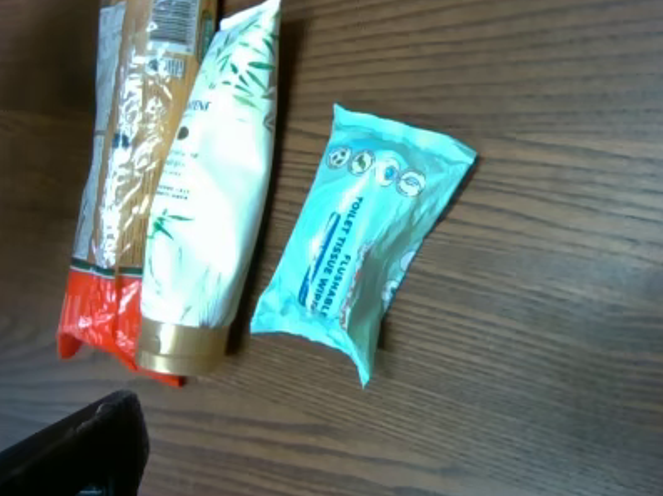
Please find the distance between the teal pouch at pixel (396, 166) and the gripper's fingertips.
0.177 m away.
